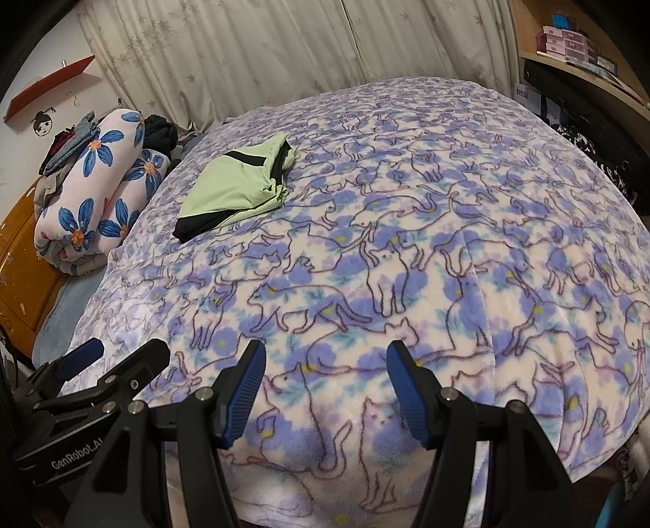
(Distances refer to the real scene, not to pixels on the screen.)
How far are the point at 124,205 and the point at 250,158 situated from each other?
54.4 centimetres

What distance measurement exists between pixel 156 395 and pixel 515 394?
39.8cm

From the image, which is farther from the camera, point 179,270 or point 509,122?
point 509,122

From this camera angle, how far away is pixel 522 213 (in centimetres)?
29.0

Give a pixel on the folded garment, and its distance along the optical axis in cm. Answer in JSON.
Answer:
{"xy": [240, 187], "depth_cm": 47.4}

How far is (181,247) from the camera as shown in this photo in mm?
474

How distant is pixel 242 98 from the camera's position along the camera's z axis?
1.130 metres

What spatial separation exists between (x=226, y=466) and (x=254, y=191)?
435 millimetres

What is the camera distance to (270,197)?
1.438 feet

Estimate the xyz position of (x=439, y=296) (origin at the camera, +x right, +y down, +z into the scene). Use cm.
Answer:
(12.4, 1.9, 25.3)

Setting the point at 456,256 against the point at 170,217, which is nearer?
the point at 456,256

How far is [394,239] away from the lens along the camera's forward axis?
1.073 feet

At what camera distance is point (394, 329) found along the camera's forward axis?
245 millimetres

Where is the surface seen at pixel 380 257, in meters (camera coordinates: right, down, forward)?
(0.070, -0.028, 0.314)

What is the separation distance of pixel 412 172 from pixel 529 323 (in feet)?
1.103

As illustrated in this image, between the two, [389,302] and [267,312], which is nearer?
[389,302]

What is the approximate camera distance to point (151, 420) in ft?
0.209

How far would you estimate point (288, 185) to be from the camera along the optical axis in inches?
19.77
